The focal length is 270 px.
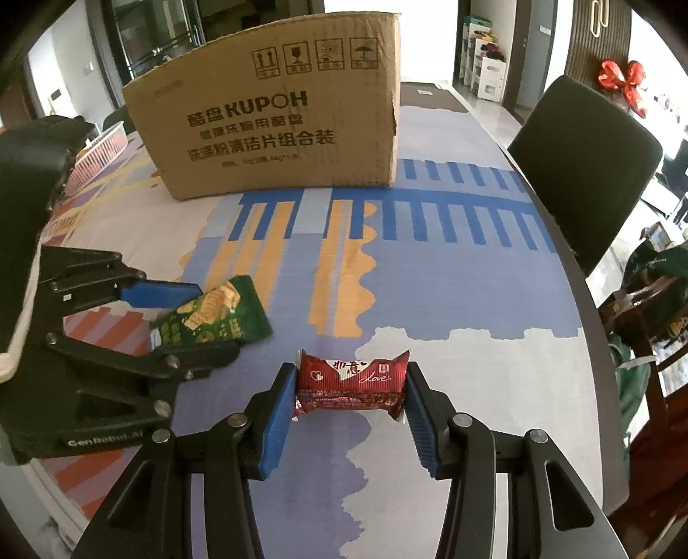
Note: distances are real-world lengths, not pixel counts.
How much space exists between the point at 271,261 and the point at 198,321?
6.9cm

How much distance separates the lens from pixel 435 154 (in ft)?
0.856

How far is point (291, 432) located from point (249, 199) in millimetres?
202

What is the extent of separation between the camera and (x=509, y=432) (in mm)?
110

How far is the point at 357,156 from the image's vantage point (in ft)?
0.652

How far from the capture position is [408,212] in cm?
20.8

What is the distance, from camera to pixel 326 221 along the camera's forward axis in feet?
0.683

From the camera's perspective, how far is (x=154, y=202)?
266mm

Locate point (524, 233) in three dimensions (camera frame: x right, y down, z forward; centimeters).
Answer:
(15.3, -4.2, 18.9)

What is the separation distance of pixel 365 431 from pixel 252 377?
7.0cm

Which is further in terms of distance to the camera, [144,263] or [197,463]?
[144,263]

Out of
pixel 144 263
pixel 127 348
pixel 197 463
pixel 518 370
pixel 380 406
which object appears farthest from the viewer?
pixel 144 263

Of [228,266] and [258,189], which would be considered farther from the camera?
[258,189]

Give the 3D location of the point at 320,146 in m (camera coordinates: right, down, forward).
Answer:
(-0.019, -0.105, 0.193)

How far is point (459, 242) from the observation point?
0.187 metres

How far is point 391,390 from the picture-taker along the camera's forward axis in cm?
10.2

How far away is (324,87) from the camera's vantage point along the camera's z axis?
15.0 centimetres

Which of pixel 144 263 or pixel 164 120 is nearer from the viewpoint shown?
pixel 164 120

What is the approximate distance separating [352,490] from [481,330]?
0.382 feet

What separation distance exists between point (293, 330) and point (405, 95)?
46.4 centimetres

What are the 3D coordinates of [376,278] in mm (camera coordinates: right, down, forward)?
(21, -1, 174)

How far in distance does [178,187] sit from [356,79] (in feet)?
0.673

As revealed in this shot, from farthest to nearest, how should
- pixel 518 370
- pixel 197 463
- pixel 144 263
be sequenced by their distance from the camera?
pixel 144 263 → pixel 518 370 → pixel 197 463
